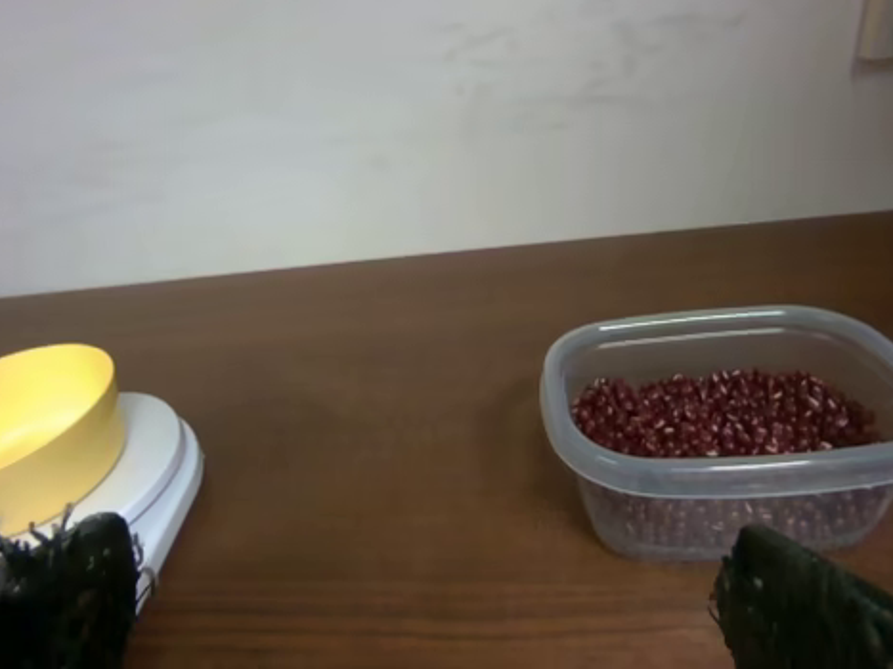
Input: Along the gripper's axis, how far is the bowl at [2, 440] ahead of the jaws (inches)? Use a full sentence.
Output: Along the gripper's pointing direction, the bowl at [2, 440] lies ahead of the fingertips by 8.6 inches.
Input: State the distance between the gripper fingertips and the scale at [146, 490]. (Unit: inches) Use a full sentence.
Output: The gap between the jaw tips and the scale at [146, 490] is about 10.8 inches.
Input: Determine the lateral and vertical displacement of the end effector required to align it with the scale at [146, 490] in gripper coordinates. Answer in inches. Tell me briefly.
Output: You'd move 5.9 inches left and 5.5 inches down.
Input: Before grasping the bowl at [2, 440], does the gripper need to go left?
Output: yes
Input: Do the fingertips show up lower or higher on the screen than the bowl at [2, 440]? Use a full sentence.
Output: The fingertips are lower in the 2D image.
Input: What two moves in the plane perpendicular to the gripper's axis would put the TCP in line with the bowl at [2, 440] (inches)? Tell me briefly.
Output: Go 9.8 inches left and 5.3 inches down.
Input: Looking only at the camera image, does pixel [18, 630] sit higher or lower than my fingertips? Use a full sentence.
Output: In the camera image, pixel [18, 630] appears lower than the fingertips.
